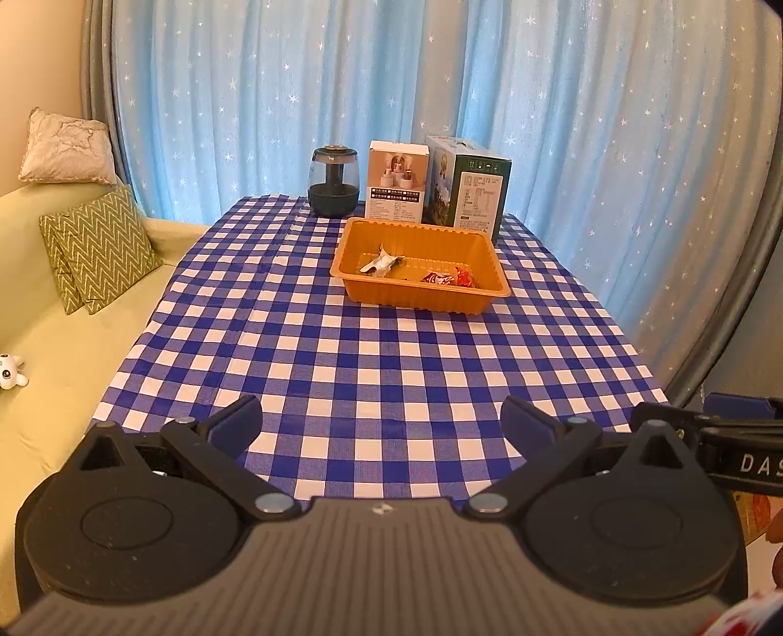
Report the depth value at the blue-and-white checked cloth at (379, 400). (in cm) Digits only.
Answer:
42.8
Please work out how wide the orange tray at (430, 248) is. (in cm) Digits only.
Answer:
27.6
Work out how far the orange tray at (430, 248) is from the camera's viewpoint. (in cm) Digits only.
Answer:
70.2
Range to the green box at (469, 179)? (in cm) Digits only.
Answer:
70.8
